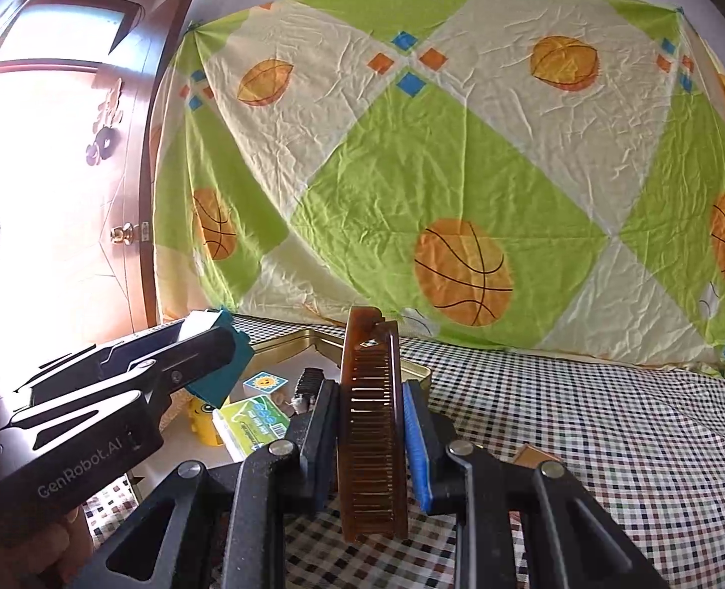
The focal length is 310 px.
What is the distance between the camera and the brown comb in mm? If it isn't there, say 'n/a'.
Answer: 105 mm
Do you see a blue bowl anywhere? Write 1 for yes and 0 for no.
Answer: 0
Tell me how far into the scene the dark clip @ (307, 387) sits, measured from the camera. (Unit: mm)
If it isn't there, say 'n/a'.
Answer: 263 mm
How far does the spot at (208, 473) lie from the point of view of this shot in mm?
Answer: 67 mm
